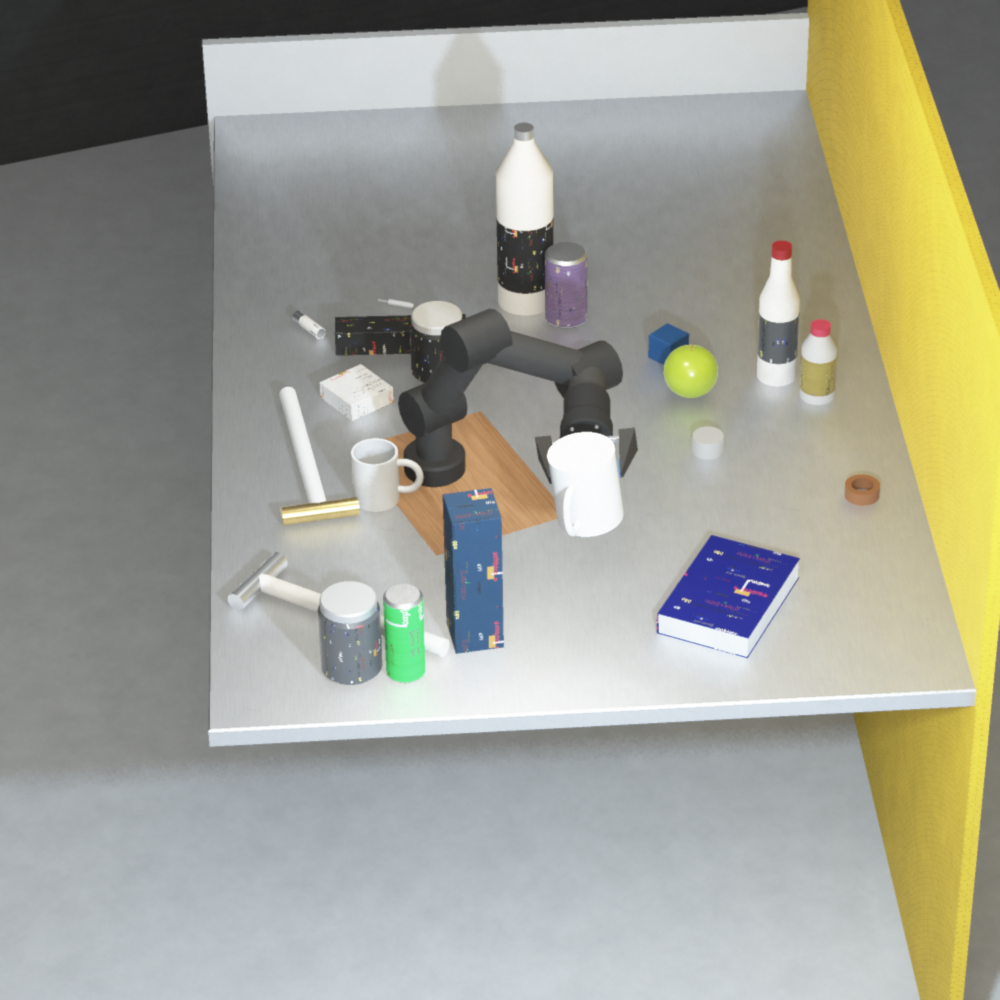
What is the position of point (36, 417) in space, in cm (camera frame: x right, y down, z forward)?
(-87.8, -15.6, 629.1)

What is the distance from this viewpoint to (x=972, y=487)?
4382 mm

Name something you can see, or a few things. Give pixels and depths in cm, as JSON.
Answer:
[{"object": "hammer", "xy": [309, 473], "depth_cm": 480.7}, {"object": "mug", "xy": [585, 484], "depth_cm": 442.1}]

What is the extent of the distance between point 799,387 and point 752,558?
1.579ft

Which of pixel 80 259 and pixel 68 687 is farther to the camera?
pixel 80 259

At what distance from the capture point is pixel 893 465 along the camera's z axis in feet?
15.896

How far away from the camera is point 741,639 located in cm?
447.9

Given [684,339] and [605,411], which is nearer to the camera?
[605,411]

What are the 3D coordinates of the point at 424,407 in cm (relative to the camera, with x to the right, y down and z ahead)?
(-10.8, -13.2, 473.7)

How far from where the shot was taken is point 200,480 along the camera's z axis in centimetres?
611.9

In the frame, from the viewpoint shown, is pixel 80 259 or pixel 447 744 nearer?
pixel 447 744

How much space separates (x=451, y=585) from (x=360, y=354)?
0.737 m

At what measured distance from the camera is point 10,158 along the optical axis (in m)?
7.047

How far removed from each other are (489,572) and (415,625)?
125 millimetres

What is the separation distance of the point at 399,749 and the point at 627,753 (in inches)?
14.86

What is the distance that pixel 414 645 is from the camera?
4420mm

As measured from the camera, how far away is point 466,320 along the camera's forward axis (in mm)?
4583

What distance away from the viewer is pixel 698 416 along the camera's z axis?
4.953m
